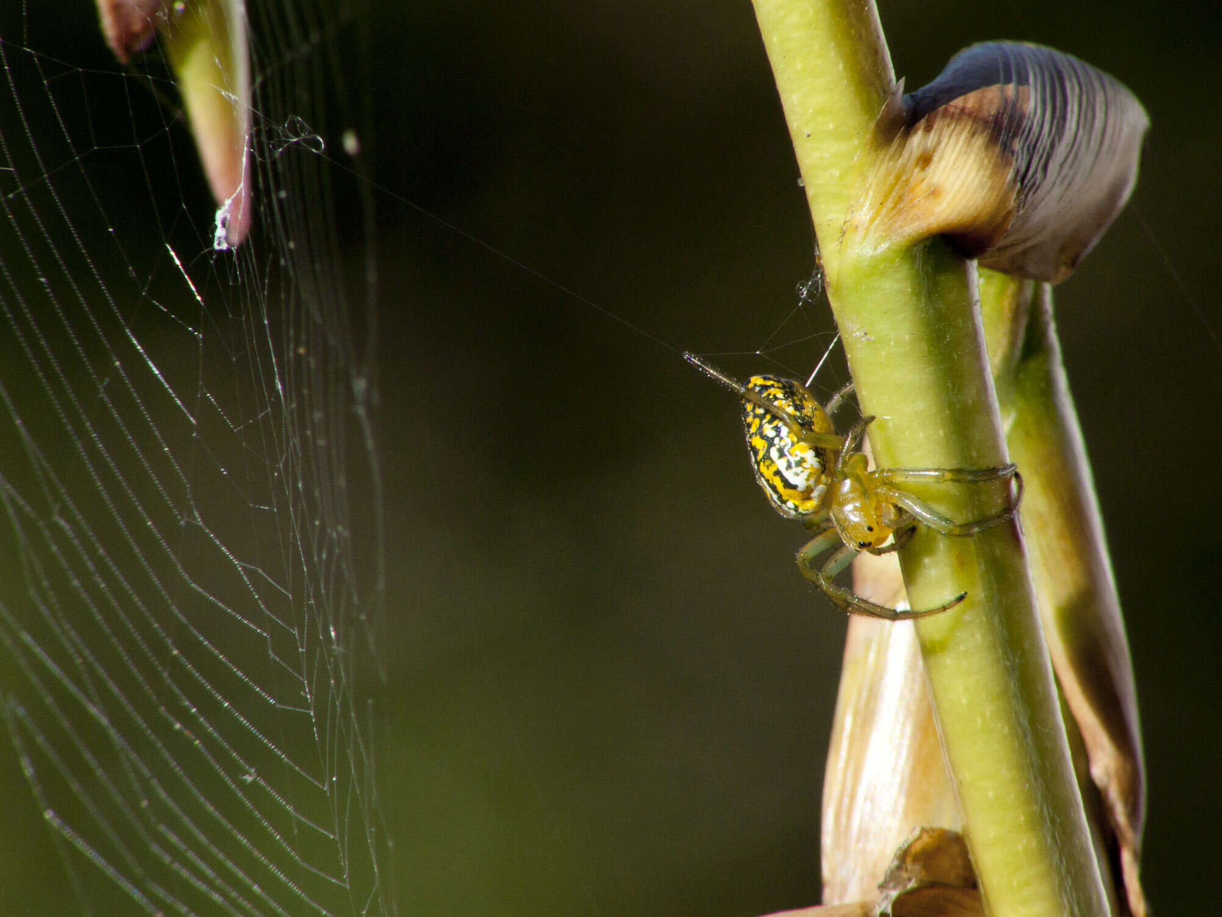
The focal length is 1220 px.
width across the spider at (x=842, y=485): 0.6 centimetres
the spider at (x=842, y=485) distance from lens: 4.5 centimetres
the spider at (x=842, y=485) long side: 1.4 centimetres
